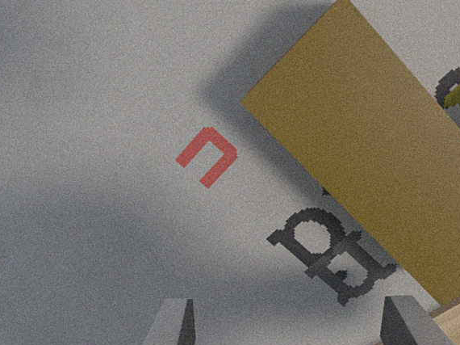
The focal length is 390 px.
**gripper to the block: go left or go right?**
right

**Pick whichever of the spot at (48, 26) and the spot at (286, 271) is closer to the fingertips.**
the spot at (286, 271)

**What's the camera's distance to the block in cm?**
about 9 centimetres

